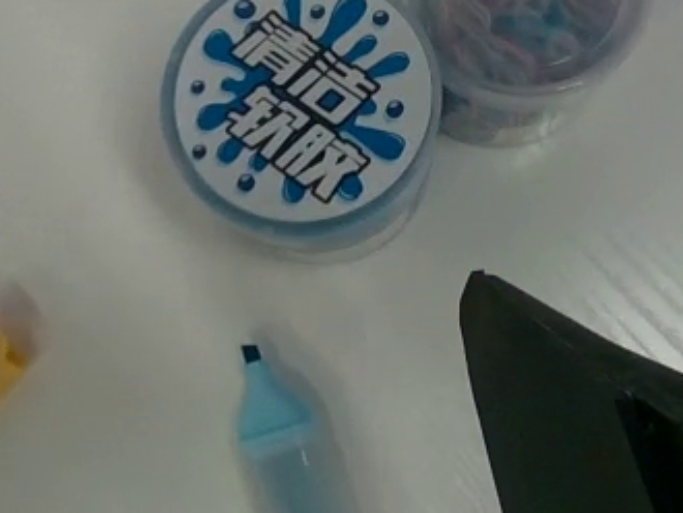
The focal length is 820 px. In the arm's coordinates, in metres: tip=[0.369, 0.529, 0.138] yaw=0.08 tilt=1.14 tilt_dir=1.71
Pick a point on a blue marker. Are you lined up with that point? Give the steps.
Blue marker: pixel (292, 507)
Spot straight below the gripper: (284, 337)
Gap right in the picture: about 0.002 m
Gap up in the picture: about -0.046 m
Picture right, in the arm's axes = (cos(yaw), sin(yaw)) = (cos(0.08), sin(0.08)) = (0.997, 0.080)
Picture up, in the arm's axes = (-sin(yaw), cos(yaw)) = (-0.080, 0.997)
Move = gap right * picture right + gap up * picture up = 0.002 * (0.997, 0.080) + (-0.046) * (-0.080, 0.997) = (0.006, -0.046) m
New position = tip + move = (0.369, 0.529) + (0.006, -0.046) = (0.375, 0.483) m
Distance to move = sqrt(0.006^2 + (-0.046)^2) = 0.046 m
Lined up (within 0.02 m)? 0.046 >= 0.02, so no
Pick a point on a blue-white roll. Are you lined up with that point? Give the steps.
Blue-white roll: pixel (303, 112)
Spot straight below the gripper: (284, 337)
Gap right in the picture: about 0.012 m
Gap up in the picture: about 0.043 m
Picture right, in the arm's axes = (cos(yaw), sin(yaw)) = (cos(0.08), sin(0.08)) = (0.997, 0.080)
Picture up, in the arm's axes = (-sin(yaw), cos(yaw)) = (-0.080, 0.997)
Move = gap right * picture right + gap up * picture up = 0.012 * (0.997, 0.080) + 0.043 * (-0.080, 0.997) = (0.009, 0.044) m
New position = tip + move = (0.369, 0.529) + (0.009, 0.044) = (0.378, 0.573) m
Distance to move = sqrt(0.009^2 + 0.044^2) = 0.045 m
Lined up (within 0.02 m)? 0.045 >= 0.02, so no
